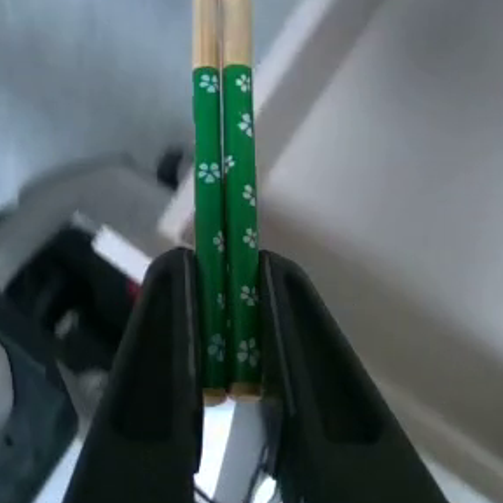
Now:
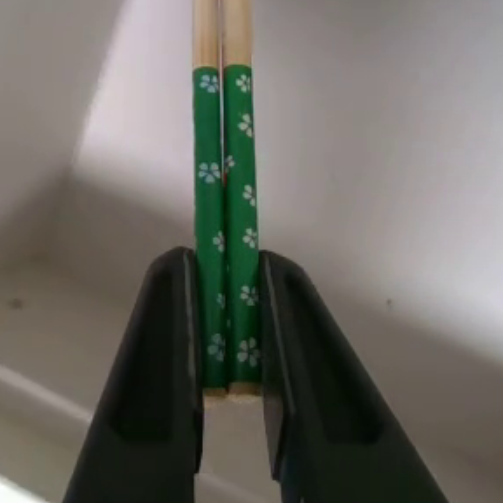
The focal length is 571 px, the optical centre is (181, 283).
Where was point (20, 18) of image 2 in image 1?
[279, 96]
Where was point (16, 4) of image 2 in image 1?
[282, 89]
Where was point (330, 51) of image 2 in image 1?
[443, 152]
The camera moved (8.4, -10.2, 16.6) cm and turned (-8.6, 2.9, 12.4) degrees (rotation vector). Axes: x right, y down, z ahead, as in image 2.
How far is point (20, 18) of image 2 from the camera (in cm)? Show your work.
In image 1: (279, 96)
Lens distortion: small
Without the rotation = (279, 96) rotated by (8.6, -2.9, -12.4) degrees = (201, -18)
Disparity in x = 201 - 20 = 181 px
Pixels from centre = 201 - 181 = 20 px
Depth = (focal length * move right - pixels from centre * move ahead) / disparity = (571 * 8.4 - 20 * 16.6) / 181 = (4796.4 - 332) / 181 = 4464.4 / 181 = 24.7 cm
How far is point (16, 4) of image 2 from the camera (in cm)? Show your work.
In image 1: (282, 89)
Lens distortion: small
Without the rotation = (282, 89) rotated by (8.6, -2.9, -12.4) degrees = (202, -26)
Disparity in x = 202 - 16 = 186 px
Pixels from centre = 202 - 181 = 21 px
Depth = (focal length * move right - pixels from centre * move ahead) / disparity = (571 * 8.4 - 21 * 16.6) / 186 = (4796.4 - 348.6) / 186 = 4447.8 / 186 = 23.9 cm
